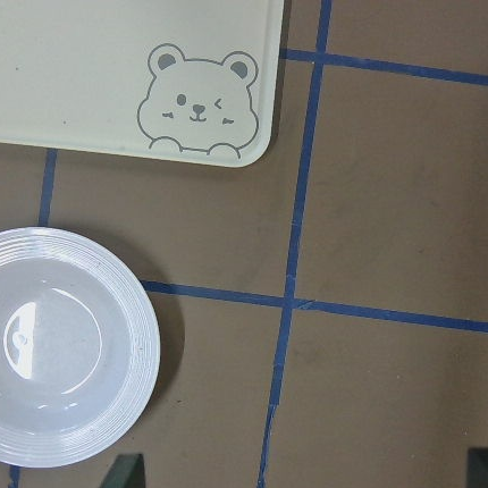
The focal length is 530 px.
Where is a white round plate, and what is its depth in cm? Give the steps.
Location: (38, 343)
Opposite edges: (38, 228), (38, 467)
Apparent size = 467 - 228 = 239 px
Actual size ≈ 22.0 cm
Depth = focal length * actual size / apparent size = 530 * 22.0 / 239 = 48.8 cm
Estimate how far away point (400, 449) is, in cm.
52.0
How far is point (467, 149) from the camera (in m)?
0.509
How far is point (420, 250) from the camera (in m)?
0.512
